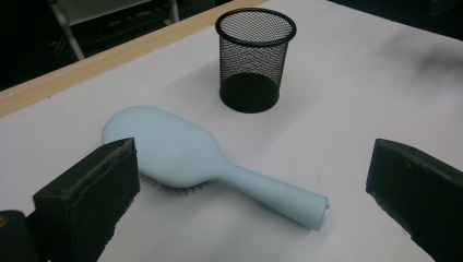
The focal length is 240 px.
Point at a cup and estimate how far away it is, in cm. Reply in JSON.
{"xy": [256, 30], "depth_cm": 30.5}
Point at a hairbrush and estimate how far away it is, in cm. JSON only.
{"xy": [182, 161], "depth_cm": 21.5}
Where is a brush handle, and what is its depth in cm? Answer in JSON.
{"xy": [303, 204], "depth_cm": 20.2}
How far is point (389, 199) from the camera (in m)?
0.079
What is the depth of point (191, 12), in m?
2.110
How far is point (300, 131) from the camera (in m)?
0.293
